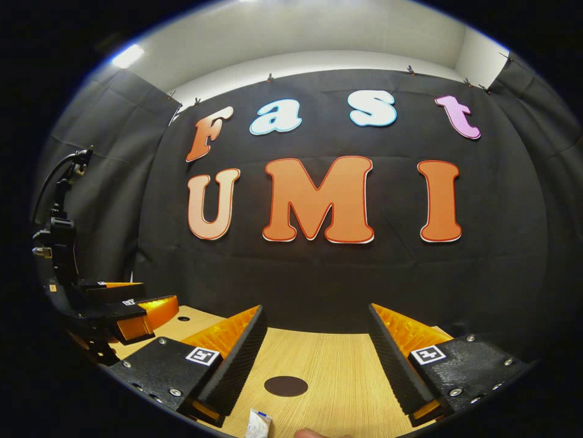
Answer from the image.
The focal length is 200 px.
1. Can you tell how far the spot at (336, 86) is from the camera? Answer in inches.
27.4
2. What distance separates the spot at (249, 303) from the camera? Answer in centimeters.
63.7
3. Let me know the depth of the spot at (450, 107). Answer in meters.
0.479
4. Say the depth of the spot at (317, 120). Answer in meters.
0.676
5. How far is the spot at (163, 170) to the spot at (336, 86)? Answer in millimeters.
1017
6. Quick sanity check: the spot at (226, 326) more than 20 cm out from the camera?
No
